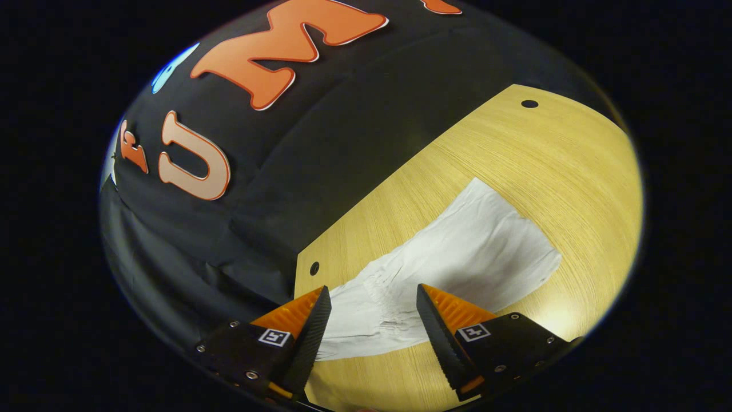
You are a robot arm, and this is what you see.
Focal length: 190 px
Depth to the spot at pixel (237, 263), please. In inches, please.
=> approx. 26 in
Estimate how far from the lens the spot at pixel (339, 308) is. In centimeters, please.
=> approx. 40 cm
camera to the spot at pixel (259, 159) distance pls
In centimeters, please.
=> approx. 38 cm
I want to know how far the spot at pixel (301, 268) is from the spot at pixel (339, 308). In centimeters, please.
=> approx. 36 cm
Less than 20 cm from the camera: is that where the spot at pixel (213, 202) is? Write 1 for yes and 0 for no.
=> 0
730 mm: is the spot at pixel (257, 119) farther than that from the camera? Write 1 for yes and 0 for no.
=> 0
